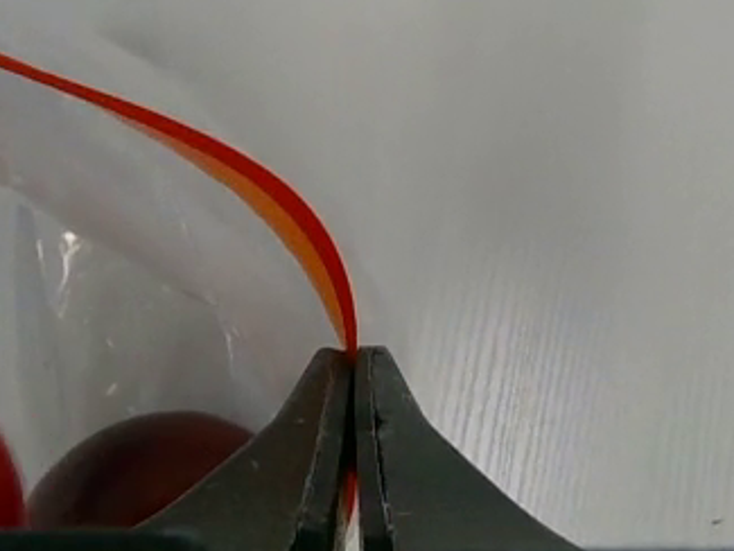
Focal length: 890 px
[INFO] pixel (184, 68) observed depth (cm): 32
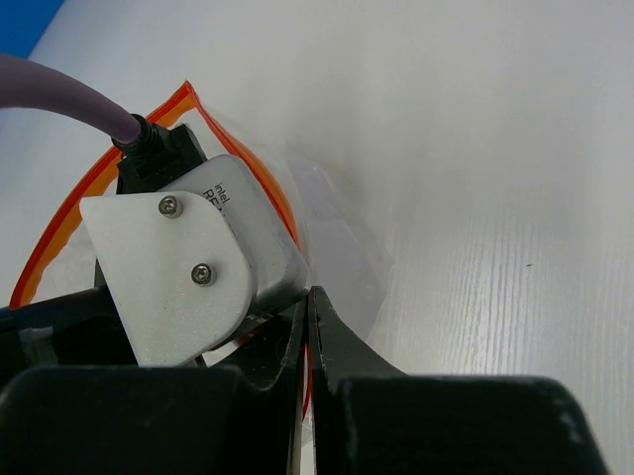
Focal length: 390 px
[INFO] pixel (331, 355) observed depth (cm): 8
